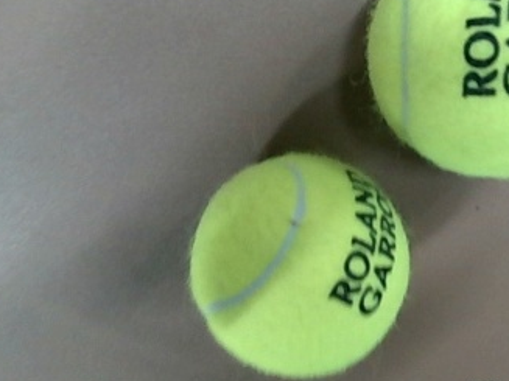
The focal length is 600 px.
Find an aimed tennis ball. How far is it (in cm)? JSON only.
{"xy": [299, 263], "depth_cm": 16.3}
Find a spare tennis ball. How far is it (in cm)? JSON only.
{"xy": [501, 50], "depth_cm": 14.1}
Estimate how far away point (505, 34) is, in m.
0.141
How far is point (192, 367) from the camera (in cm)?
24.6
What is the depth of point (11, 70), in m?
0.198
